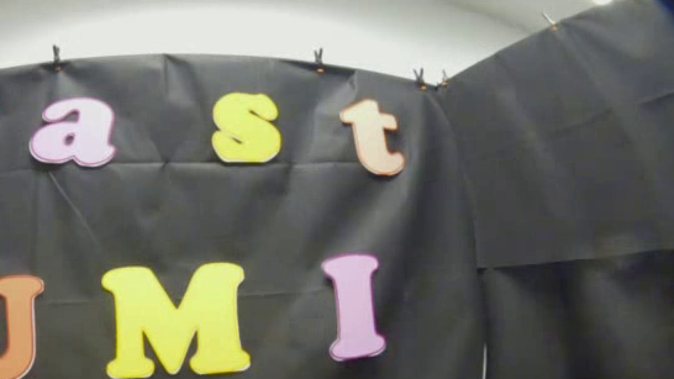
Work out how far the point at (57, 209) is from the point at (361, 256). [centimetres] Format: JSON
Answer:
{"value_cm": 85.3}
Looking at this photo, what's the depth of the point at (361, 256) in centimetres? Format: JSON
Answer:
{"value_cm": 114.0}
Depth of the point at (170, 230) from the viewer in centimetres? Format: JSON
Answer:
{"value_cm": 95.7}
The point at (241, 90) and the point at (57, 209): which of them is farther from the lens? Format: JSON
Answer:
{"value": "point at (241, 90)"}
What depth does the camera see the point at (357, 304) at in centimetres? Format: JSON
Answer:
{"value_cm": 107.3}
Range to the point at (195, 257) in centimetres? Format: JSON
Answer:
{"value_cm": 95.7}
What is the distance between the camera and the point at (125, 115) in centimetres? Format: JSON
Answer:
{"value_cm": 105.2}
